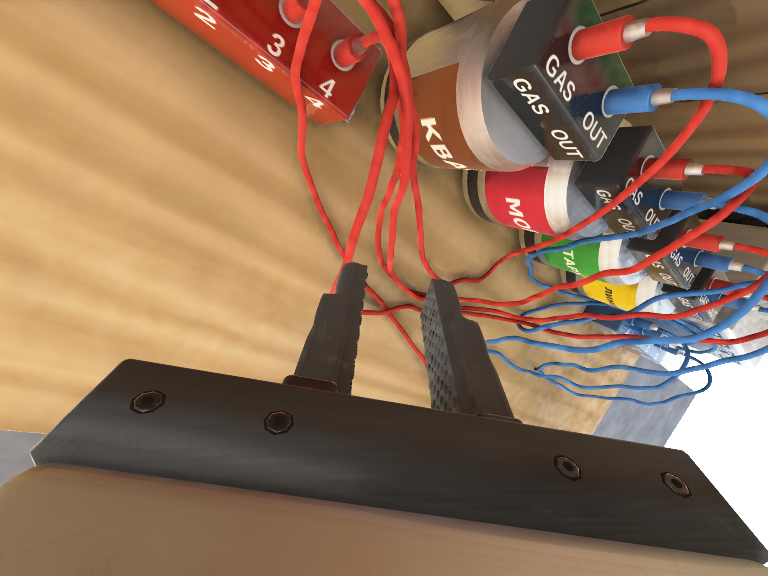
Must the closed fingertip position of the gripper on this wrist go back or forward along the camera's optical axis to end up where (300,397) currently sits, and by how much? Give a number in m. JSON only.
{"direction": "back", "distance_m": 0.091}

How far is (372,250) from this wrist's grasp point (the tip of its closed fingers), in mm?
258

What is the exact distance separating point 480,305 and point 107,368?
0.453m

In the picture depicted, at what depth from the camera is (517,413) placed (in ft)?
2.225

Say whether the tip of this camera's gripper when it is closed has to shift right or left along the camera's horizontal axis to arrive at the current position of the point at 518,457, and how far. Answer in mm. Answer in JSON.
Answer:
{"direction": "right", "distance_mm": 19}

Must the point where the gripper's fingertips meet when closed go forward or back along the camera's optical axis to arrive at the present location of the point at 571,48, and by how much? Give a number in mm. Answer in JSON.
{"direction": "forward", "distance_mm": 56}

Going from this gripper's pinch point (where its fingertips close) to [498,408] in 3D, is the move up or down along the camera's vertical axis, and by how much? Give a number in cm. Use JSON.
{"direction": "down", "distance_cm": 2.9}

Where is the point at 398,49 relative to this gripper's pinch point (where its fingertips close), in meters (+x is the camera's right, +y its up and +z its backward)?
(0.003, 0.122, -0.023)

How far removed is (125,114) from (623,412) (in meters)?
3.823

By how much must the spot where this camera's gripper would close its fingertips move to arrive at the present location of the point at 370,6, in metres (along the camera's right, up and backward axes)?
(-0.012, 0.141, -0.019)

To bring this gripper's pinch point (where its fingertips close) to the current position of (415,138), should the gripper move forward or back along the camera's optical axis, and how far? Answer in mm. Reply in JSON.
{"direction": "forward", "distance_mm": 99}

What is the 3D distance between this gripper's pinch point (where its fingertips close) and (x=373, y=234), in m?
0.256

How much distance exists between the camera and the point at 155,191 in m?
0.289

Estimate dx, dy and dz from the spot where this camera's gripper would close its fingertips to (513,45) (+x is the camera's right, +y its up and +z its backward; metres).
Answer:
(0.078, 0.156, -0.068)

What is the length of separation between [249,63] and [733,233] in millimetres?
712

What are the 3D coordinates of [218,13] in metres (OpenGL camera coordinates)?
(-0.104, 0.173, -0.218)

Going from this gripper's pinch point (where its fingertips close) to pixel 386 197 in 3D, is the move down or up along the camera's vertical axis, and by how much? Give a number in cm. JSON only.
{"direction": "up", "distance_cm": 7.8}

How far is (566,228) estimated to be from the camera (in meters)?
0.344

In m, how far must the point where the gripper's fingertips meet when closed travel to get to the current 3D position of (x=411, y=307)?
0.301

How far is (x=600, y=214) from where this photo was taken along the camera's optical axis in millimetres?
302
